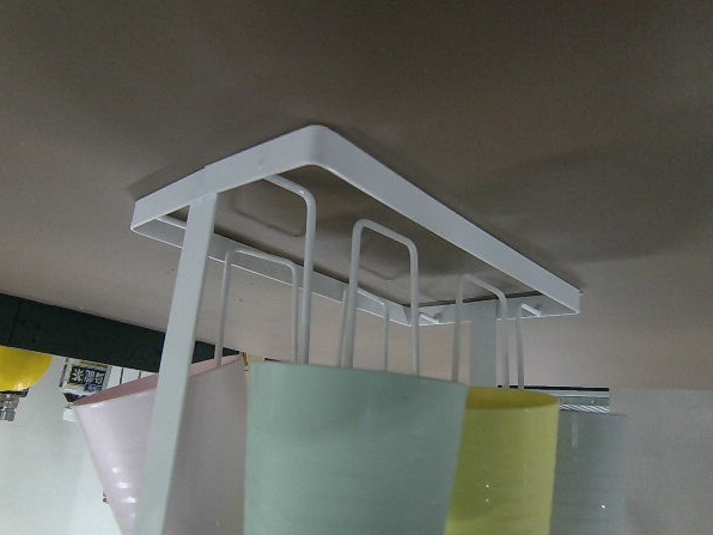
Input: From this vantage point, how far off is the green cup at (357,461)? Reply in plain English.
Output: Estimated at 15.2 centimeters.
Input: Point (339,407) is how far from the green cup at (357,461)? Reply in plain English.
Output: Roughly 1.5 centimeters in a straight line.
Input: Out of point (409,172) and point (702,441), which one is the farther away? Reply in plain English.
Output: The more distant is point (702,441).
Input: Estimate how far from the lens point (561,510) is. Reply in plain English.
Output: The depth is 25.0 centimeters.
